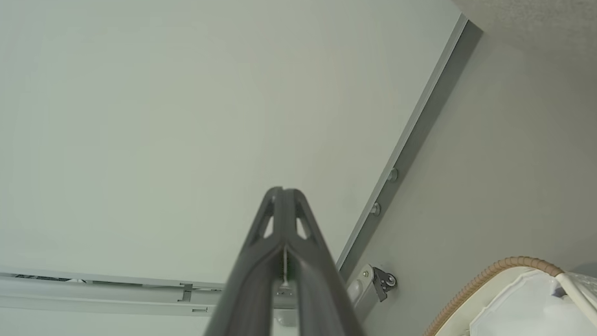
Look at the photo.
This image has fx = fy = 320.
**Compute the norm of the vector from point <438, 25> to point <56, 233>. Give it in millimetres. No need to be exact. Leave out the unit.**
902

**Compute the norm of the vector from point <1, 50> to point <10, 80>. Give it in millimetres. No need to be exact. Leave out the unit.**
50

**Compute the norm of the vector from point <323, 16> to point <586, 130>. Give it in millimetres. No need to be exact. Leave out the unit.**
421

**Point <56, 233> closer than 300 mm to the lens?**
No.

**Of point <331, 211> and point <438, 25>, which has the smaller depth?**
point <438, 25>

